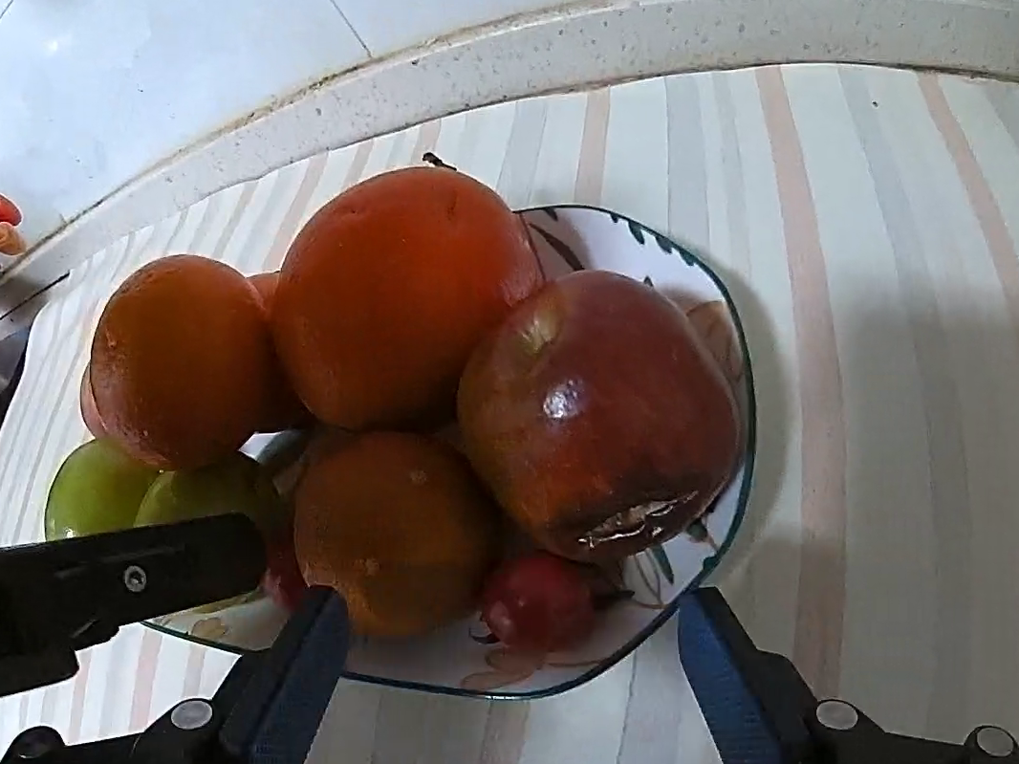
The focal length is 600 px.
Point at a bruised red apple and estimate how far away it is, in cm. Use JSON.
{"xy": [602, 416], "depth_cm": 11.8}
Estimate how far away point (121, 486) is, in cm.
18.8
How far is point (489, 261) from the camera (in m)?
0.152
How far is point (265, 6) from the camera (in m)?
0.238
